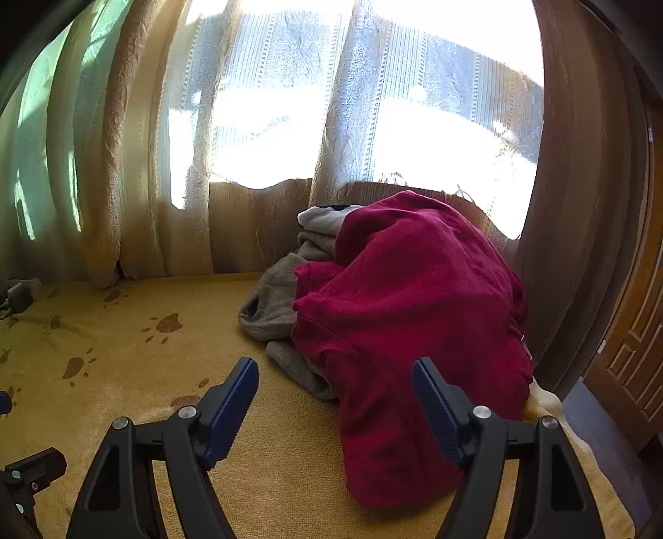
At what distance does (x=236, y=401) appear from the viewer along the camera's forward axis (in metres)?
0.085

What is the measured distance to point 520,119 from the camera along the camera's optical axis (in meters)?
0.266

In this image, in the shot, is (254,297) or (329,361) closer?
(329,361)

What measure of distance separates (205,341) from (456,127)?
0.502 metres

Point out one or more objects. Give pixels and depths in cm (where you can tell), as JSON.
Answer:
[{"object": "red garment", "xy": [410, 315], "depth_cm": 17.8}, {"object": "grey garment", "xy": [278, 307], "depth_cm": 28.4}, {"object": "wooden door", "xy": [630, 353]}]

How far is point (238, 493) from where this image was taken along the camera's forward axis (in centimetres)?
12.9

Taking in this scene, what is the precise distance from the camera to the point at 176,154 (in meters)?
0.273

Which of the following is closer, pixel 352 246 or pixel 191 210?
pixel 352 246

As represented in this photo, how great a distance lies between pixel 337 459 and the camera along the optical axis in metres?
0.165

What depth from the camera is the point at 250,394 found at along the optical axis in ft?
0.326

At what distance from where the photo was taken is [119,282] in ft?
1.200

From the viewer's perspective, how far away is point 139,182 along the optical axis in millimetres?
286

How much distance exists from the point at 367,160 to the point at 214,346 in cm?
34.3

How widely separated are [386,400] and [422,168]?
376mm

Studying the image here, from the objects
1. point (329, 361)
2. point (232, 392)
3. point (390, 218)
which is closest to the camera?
point (232, 392)

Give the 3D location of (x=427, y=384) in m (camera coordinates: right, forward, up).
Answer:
(0.036, 0.092, -0.036)

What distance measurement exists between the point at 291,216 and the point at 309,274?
0.173 metres

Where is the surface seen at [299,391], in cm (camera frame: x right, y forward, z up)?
(-3.3, 22.4, -9.2)
